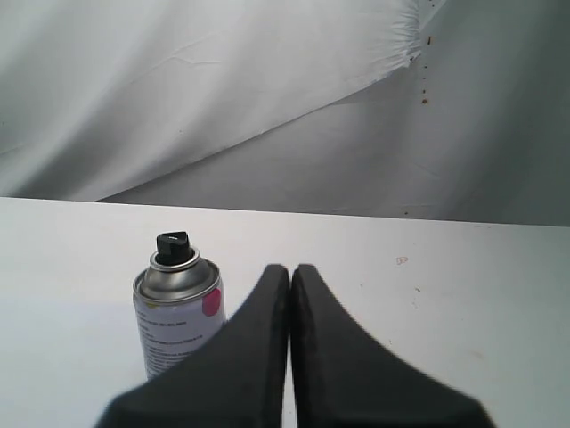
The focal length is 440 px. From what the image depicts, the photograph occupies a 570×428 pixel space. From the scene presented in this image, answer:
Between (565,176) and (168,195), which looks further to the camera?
(168,195)

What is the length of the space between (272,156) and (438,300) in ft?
1.966

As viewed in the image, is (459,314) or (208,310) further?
(459,314)

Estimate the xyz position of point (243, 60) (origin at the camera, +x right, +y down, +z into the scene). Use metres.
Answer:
(-0.086, -0.291, 0.936)

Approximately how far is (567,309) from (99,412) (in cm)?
47.3

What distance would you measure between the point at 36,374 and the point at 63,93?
2.595 ft

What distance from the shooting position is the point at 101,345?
17.19 inches

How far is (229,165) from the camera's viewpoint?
41.09 inches

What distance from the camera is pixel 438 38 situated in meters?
0.867

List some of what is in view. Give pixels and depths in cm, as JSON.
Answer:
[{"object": "spray can", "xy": [177, 307], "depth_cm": 28.3}]

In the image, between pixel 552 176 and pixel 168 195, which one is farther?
pixel 168 195

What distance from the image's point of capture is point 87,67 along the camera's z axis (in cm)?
98.8

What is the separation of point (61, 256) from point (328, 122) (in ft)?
1.935

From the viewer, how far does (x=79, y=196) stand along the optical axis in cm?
113.3

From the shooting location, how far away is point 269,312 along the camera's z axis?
0.096m

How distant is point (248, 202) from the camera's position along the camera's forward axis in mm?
1078

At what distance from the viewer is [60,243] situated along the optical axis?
2.116 feet

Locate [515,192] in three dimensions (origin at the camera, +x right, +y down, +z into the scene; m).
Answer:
(0.498, -0.011, 0.955)
